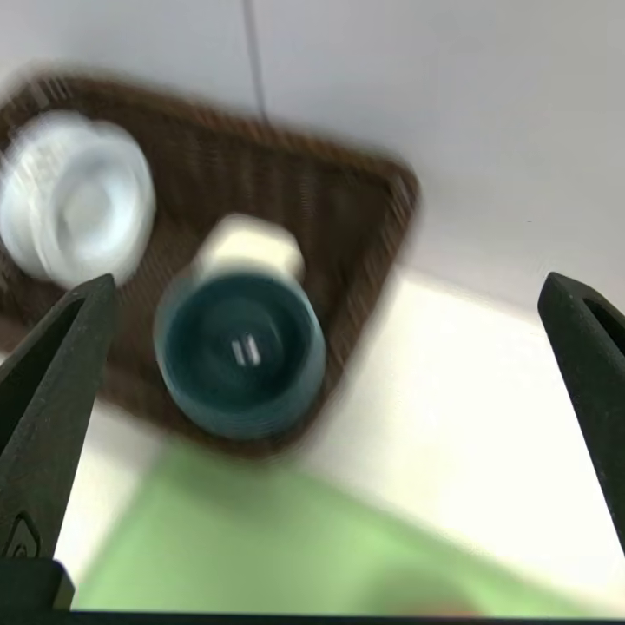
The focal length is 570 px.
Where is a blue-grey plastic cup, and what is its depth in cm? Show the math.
Position in the image: (240, 350)
Endpoints: (231, 272), (249, 439)
Size in the image = sqrt((249 - 231)**2 + (439 - 272)**2) = 168 px
Actual size ~ 7.7 cm
Depth = focal length * actual size / size in the image = 570 * 7.7 / 168 = 26.1 cm
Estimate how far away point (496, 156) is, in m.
0.30
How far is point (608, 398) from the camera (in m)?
0.09
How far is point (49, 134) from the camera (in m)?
0.34
